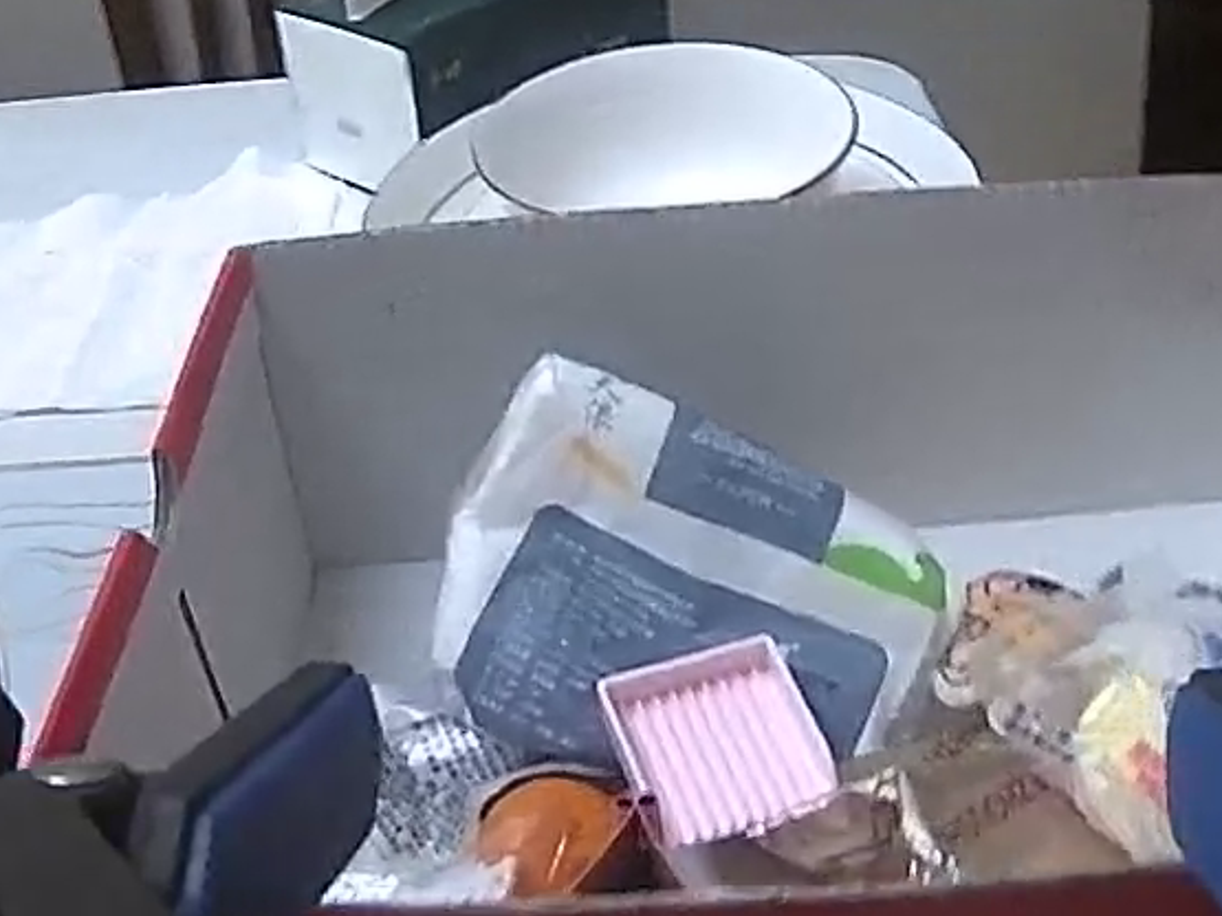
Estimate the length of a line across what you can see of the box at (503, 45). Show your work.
True size ≈ 16.2 cm
Edge pixels: (295, 103), (667, 0)
Apparent size = √((667 − 295)² + (103 − 0)²) = 386 px
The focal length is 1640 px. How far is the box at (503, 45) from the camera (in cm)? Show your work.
Depth = focal length × true size ÷ apparent size = 1640 × 16.2 ÷ 386 = 68.8 cm
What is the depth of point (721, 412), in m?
0.436
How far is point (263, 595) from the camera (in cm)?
39.9
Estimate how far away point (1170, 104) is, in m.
2.382
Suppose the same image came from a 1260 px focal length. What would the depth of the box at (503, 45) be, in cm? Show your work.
Depth = focal length × true size ÷ apparent size = 1260 × 16.2 ÷ 386 = 52.9 cm
